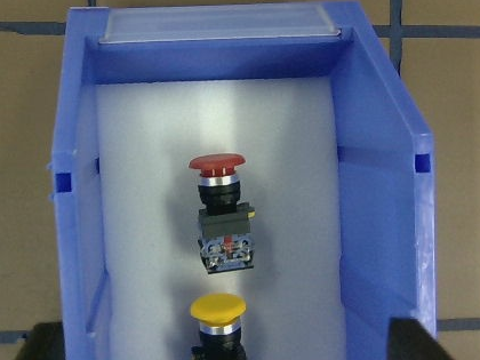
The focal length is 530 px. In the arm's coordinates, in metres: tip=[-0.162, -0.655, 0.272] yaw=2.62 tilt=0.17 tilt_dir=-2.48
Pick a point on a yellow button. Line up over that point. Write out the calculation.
Yellow button: at (218, 310)
Where the gripper would land: (182, 234)
Error right in the image ~ 0.022 m
Error up in the image ~ -0.048 m
Image right, in the arm's axes = (cos(yaw), sin(yaw)) = (cos(2.62), sin(2.62)) = (-0.867, 0.498)
Image up, in the arm's axes = (-sin(yaw), cos(yaw)) = (-0.498, -0.867)
Move = error right * image right + error up * image up = 0.022 * (-0.867, 0.498) + (-0.048) * (-0.498, -0.867) = (0.005, 0.053) m
New position = tip + move = (-0.162, -0.655) + (0.005, 0.053) = (-0.157, -0.602) m
Length of the move = sqrt(0.005**2 + 0.053**2) = 0.053 m
Lined up before moving (within 0.02 m)? 0.053 >= 0.02, so no
